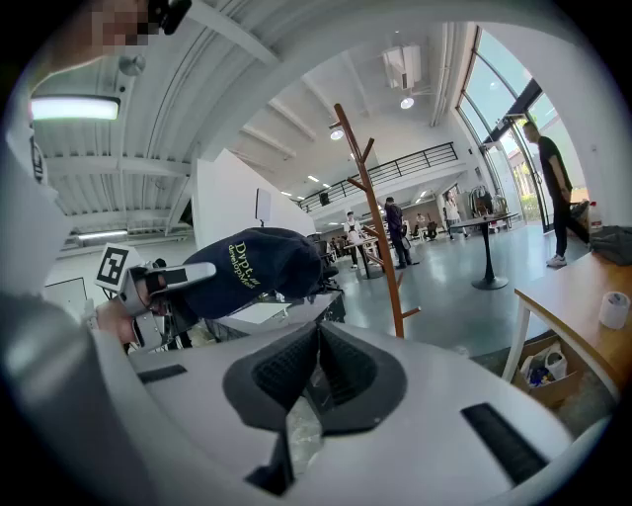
* **estimated depth of the point at (284, 111):** 4.37 m.
* **the point at (318, 113) vs the point at (202, 266) farther:** The point at (318, 113).
* **line length the point at (415, 133) to the point at (284, 111):** 5.36 m.
* **further back: the point at (415, 133) or the point at (358, 308):** The point at (415, 133).
* **dist the point at (358, 308) to the point at (318, 113):** 6.91 m.
* **the point at (336, 132) depth estimate:** 4.91 m.
